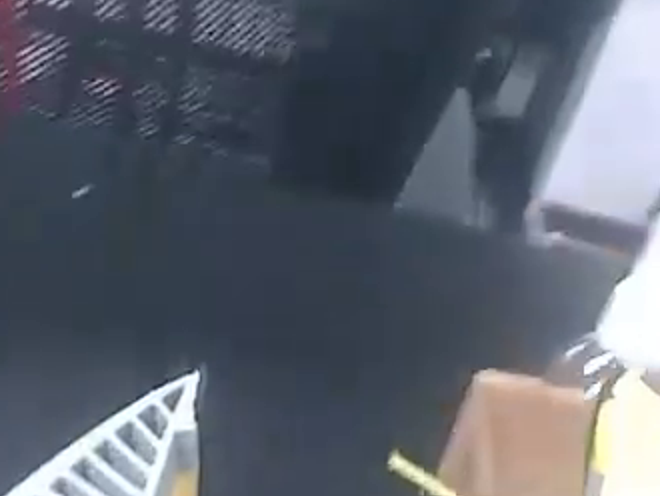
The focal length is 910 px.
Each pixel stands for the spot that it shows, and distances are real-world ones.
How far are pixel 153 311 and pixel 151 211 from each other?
8.1cm

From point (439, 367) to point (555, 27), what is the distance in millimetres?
1555

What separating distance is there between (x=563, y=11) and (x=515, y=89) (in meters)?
0.188

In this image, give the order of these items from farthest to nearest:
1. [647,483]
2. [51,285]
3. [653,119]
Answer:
[653,119] > [51,285] > [647,483]

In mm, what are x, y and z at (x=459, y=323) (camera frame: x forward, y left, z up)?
(452, -64, -37)

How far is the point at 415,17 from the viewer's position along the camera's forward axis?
1.492 ft

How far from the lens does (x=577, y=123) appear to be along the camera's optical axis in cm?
200.1

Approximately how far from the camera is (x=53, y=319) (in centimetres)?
38.4

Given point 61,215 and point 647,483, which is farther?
point 61,215

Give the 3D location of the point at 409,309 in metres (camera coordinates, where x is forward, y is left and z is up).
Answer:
(0.451, -0.039, -0.030)

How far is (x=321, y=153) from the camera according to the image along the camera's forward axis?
521 mm

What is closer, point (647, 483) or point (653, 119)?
point (647, 483)

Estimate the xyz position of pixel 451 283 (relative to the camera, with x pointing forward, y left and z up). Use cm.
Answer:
(47.9, -6.3, -1.8)

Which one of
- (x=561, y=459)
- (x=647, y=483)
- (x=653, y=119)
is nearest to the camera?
(x=647, y=483)

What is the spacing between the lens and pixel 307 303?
43.5 centimetres

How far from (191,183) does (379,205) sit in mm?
110

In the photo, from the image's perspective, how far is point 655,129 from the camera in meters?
1.910

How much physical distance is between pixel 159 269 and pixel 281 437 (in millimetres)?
114

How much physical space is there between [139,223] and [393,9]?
167 mm

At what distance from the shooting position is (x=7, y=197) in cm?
45.0

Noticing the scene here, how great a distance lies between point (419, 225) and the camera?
52.0cm

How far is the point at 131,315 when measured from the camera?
15.68 inches
